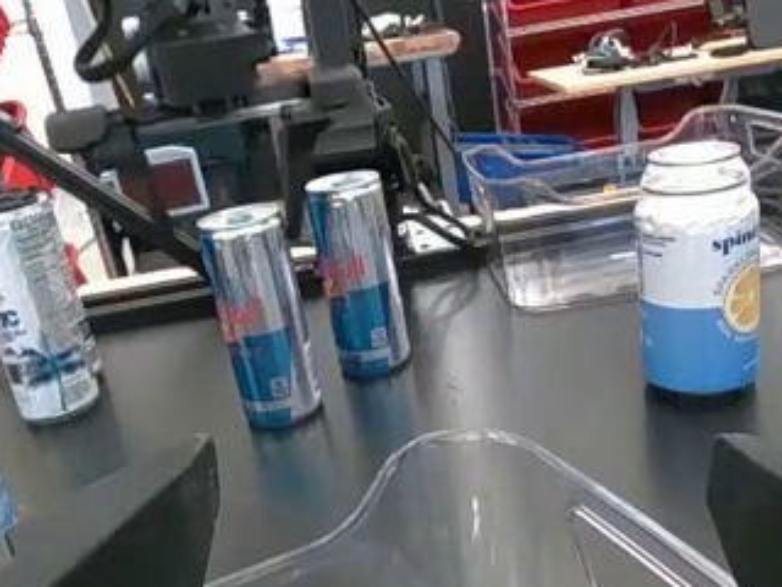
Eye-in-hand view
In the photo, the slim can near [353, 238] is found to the left of the gripper.
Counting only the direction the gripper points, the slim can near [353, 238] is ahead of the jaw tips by 42.4 centimetres.
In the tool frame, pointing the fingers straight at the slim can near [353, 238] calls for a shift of 3.5 centimetres left and 7.7 centimetres down.
